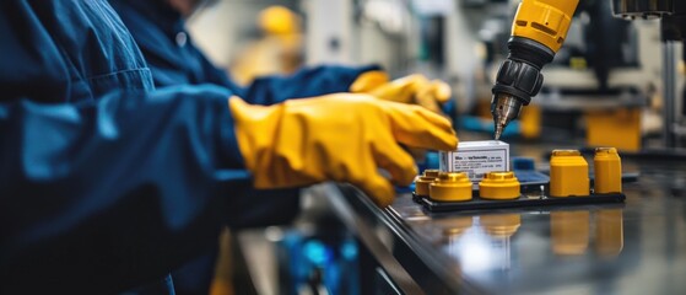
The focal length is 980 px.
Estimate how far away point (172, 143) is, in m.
0.885
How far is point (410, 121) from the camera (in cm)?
96.8
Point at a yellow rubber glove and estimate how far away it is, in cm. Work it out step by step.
Position in the image: (336, 140)
Edge pixels: (238, 140), (457, 143)
Size in pixels = √((457 − 238)² + (143 − 140)²) = 219 px
Actual size ≈ 20.6 cm
Distance = focal length × actual size / size in pixels = 980 × 20.6 / 219 = 92.2 cm
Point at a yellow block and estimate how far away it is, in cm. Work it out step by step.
Position in the image: (614, 128)
Edge pixels: (587, 127), (639, 130)
Size in pixels = √((639 − 587)² + (130 − 127)²) = 52 px
Actual size ≈ 9.1 cm
Distance = focal length × actual size / size in pixels = 980 × 9.1 / 52 = 171.5 cm
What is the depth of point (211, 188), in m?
0.893
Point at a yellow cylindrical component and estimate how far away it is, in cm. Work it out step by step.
Position in the image: (608, 171)
Edge pixels: (605, 148), (609, 192)
Size in pixels = √((609 − 605)² + (192 − 148)²) = 44 px
Actual size ≈ 4.8 cm
Distance = focal length × actual size / size in pixels = 980 × 4.8 / 44 = 106.9 cm
